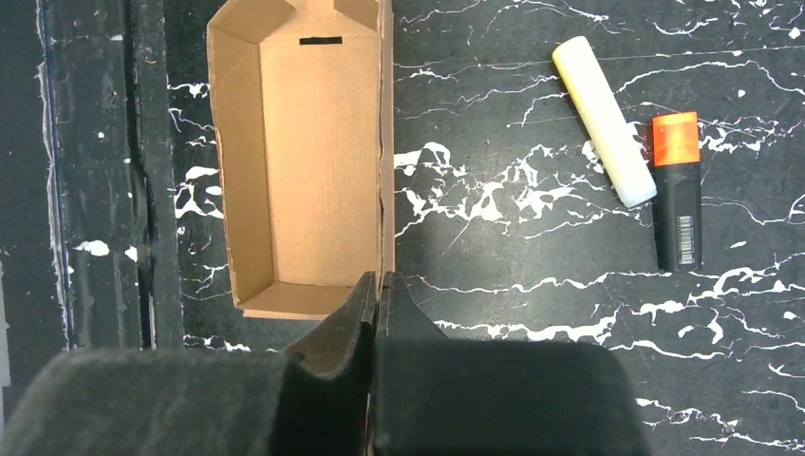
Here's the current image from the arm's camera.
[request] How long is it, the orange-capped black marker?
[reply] about 103 millimetres
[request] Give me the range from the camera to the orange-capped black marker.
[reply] about 266 millimetres
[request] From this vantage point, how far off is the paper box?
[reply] about 282 millimetres
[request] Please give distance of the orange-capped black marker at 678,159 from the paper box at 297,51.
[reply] about 264 millimetres
